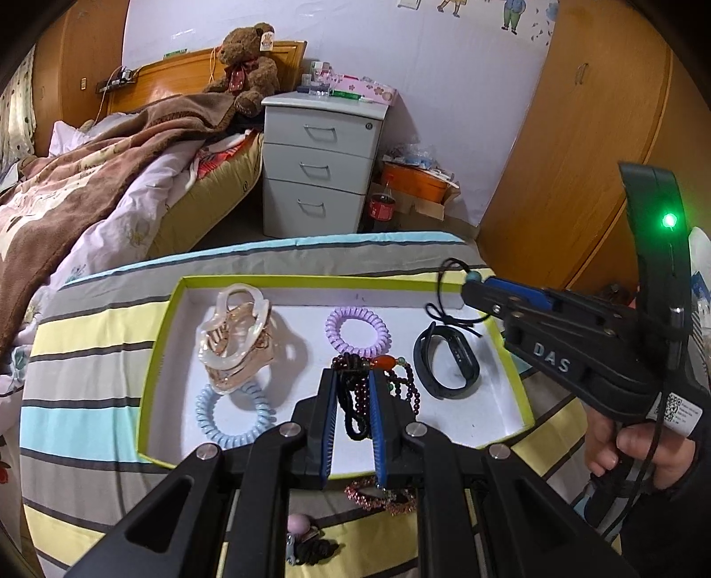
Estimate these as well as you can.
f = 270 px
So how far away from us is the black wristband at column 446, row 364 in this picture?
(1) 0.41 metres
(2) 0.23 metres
2

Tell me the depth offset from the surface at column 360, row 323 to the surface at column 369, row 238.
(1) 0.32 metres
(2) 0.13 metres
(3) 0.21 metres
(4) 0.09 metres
4

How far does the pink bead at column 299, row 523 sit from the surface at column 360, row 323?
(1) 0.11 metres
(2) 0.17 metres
2

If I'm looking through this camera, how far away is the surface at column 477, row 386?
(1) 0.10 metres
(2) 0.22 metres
2

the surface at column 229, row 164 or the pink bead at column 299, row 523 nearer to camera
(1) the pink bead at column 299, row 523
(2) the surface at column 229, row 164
1

